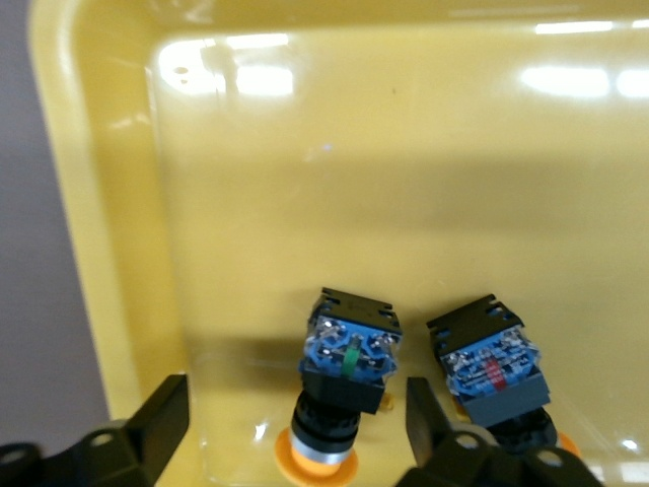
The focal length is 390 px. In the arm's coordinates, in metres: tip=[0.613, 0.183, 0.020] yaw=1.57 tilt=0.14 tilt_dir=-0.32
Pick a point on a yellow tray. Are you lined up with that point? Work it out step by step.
Yellow tray: pixel (420, 156)
Spot straight below the gripper: (301, 388)
Offset right in the image ≈ 0.049 m
Offset up in the image ≈ 0.094 m
Image right, in the arm's axes = (cos(yaw), sin(yaw)) = (cos(1.57), sin(1.57)) = (0.001, 1.000)
Image up, in the arm's axes = (-sin(yaw), cos(yaw)) = (-1.000, 0.001)
Move = offset right × image right + offset up × image up = 0.049 × (0.001, 1.000) + 0.094 × (-1.000, 0.001) = (-0.094, 0.049) m
New position = tip + move = (0.613, 0.183) + (-0.094, 0.049) = (0.519, 0.232) m
Distance to move = √((-0.094)² + 0.049²) = 0.106 m
Lined up (within 0.02 m)? 0.106 ≥ 0.02, so no
